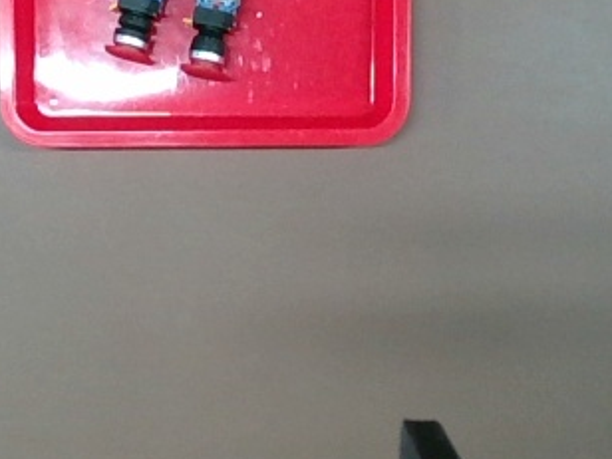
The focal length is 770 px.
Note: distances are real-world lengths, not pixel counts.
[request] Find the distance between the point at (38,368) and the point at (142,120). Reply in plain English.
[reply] The point at (38,368) and the point at (142,120) sit about 23.2 cm from each other.
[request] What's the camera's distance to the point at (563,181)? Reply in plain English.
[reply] In this image, the depth of the point at (563,181) is roughly 67.9 cm.
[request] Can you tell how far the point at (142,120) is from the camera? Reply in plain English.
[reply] The camera's distance to the point at (142,120) comes out to 63.4 cm.
